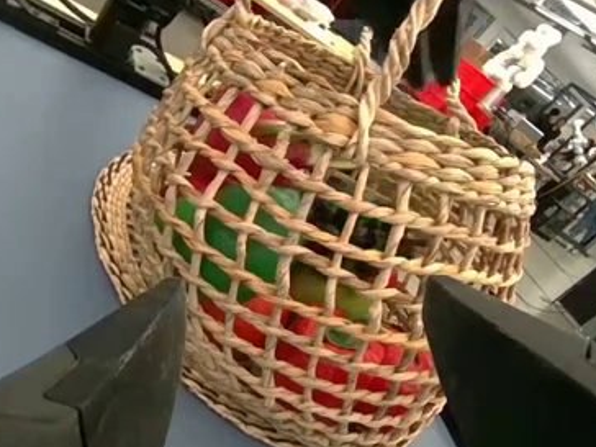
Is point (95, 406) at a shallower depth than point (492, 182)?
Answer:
Yes
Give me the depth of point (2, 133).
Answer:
About 0.414 m
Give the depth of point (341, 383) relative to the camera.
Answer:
About 0.312 m
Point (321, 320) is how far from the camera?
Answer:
About 0.285 m
